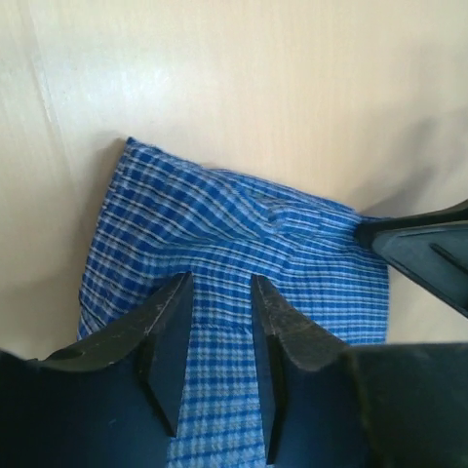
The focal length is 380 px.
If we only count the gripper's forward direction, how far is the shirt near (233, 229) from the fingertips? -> Approx. 1.0 inches
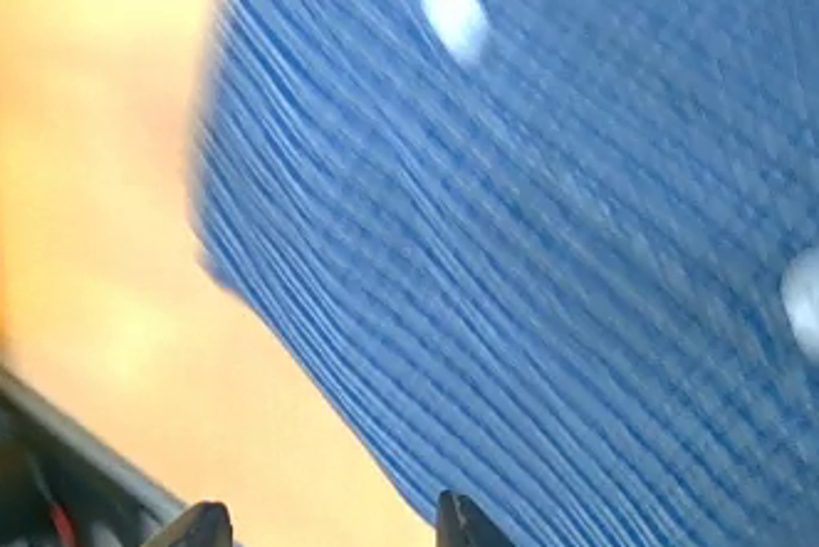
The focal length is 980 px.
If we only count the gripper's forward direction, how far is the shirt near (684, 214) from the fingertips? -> Approx. 2.1 inches
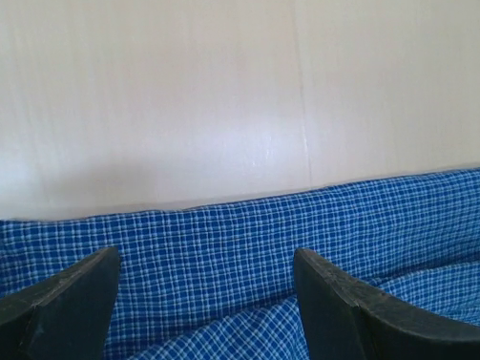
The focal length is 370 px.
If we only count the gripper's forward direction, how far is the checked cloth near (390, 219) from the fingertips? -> Approx. 3.8 inches
